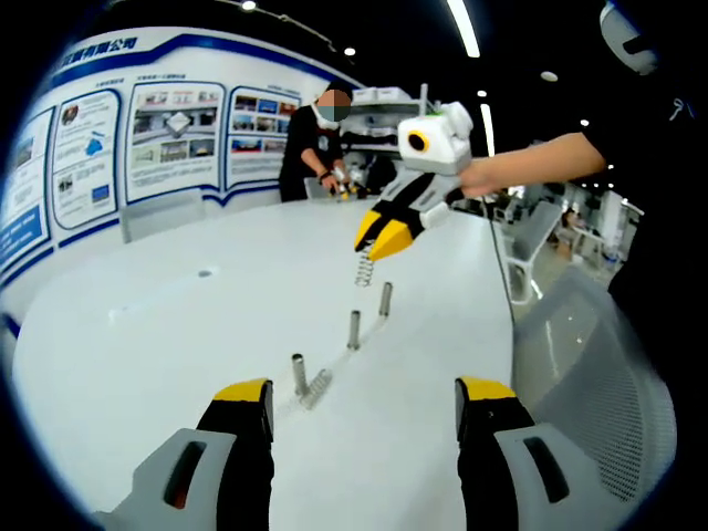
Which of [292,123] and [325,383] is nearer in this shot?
[325,383]

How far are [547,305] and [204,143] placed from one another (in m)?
2.444

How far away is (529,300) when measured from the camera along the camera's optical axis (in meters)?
0.958

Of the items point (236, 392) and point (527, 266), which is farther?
point (527, 266)

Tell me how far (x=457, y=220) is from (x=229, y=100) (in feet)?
7.425

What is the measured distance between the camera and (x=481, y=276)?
0.560 m

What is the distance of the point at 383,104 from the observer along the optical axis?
215.0 cm

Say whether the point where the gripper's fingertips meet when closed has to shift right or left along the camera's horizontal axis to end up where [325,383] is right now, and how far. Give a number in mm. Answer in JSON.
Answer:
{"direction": "left", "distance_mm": 43}

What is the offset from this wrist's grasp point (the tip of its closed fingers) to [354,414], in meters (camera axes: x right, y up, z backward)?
(-0.009, -0.090, -0.096)

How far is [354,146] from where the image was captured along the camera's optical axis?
2366 millimetres

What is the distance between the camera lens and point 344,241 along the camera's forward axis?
708 millimetres

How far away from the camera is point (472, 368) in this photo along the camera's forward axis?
0.900 ft

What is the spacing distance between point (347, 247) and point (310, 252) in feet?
0.373

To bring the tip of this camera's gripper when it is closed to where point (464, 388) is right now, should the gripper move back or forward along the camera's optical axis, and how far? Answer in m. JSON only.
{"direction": "back", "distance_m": 0.026}

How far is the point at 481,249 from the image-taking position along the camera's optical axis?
30.60 inches

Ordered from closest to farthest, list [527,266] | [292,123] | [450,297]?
[450,297], [527,266], [292,123]

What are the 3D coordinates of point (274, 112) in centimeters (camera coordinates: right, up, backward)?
(-93.9, 174.7, -202.6)

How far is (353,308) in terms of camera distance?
393mm

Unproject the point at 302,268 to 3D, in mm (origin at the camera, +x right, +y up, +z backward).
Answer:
(-129, 6, -515)

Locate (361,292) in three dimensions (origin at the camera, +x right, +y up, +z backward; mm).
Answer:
(2, -41, -442)

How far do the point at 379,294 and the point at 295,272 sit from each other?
0.619ft

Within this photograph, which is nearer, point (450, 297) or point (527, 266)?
point (450, 297)

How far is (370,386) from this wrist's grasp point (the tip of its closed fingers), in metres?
0.152

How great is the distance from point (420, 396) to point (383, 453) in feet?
0.279

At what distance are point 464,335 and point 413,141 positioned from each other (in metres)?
0.292

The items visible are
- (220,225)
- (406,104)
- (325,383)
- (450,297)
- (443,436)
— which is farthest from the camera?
(406,104)

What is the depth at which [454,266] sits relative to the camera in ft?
1.990
